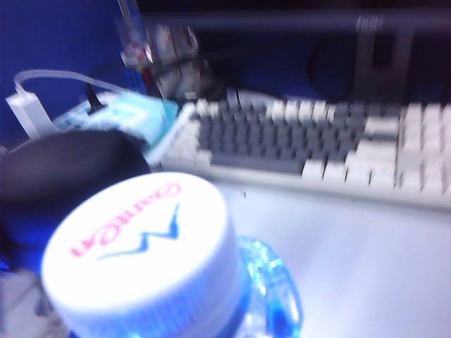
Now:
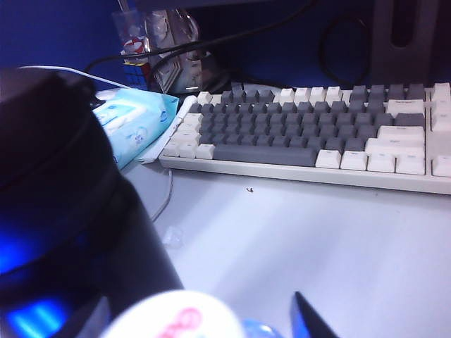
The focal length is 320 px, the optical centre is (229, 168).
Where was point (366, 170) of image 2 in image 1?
[345, 180]
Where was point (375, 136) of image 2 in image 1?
[355, 150]
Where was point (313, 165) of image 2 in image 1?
[300, 174]
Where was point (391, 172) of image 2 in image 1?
[366, 183]
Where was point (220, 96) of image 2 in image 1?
[217, 105]
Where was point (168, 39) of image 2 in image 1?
[169, 49]
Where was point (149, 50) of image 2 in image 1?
[151, 59]
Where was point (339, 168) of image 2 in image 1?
[322, 178]
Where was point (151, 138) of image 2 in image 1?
[152, 142]
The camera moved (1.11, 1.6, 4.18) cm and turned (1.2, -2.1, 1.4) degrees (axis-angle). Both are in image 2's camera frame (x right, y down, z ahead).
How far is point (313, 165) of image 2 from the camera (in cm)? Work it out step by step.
Match in image 1: (300, 174)
Lens distortion: small
Without the rotation = (300, 174) rotated by (-1.2, 2.1, -1.4) degrees = (313, 179)
Disparity in y = 179 - 165 = 14 px
Pixels from centre = 179 - 168 = 11 px
Depth = (focal length * move down - pixels from centre * move ahead) / disparity = (320 * 1.6 - 11 * 4.18) / 14 = (512 - 45.98) / 14 = 466.02 / 14 = 33.3 cm
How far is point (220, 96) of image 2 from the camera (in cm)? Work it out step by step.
Match in image 1: (217, 105)
Lens distortion: small
Without the rotation = (217, 105) rotated by (-1.2, 2.1, -1.4) degrees = (227, 112)
Disparity in y = 112 - 96 = 16 px
Pixels from centre = 112 - 168 = -56 px
Depth = (focal length * move down - pixels from centre * move ahead) / disparity = (320 * 1.6 - (-56) * 4.18) / 16 = (512 - (-234.08)) / 16 = 746.08 / 16 = 46.6 cm
